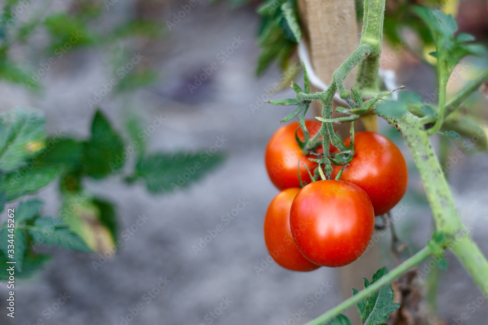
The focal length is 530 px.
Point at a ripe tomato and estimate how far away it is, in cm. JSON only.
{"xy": [332, 222], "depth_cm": 36.4}
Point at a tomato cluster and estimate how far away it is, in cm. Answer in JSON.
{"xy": [328, 202], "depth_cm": 36.4}
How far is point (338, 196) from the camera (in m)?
0.364
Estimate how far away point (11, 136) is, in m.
0.521
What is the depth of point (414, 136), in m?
0.356
